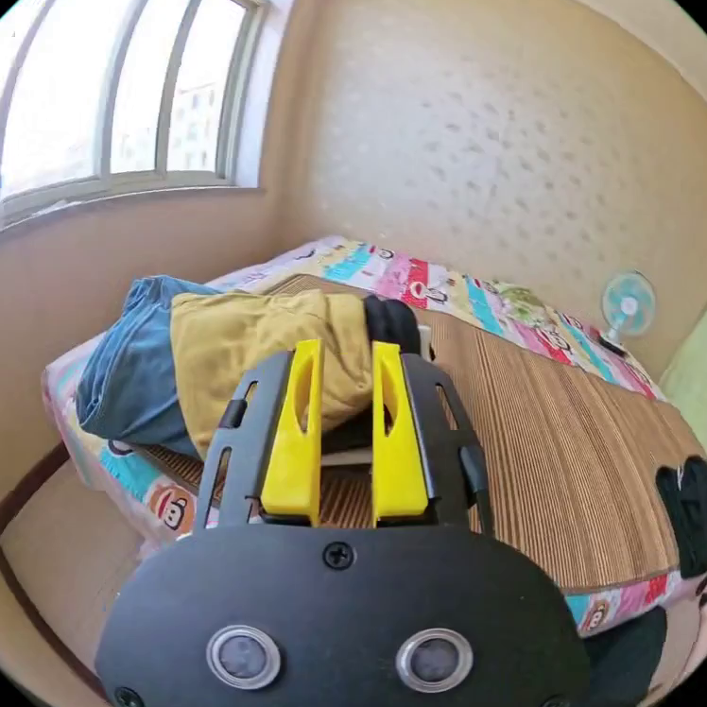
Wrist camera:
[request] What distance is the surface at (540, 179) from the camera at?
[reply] 1151 millimetres.
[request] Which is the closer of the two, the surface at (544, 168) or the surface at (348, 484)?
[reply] The surface at (348, 484).
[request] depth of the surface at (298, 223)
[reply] 1742 millimetres.
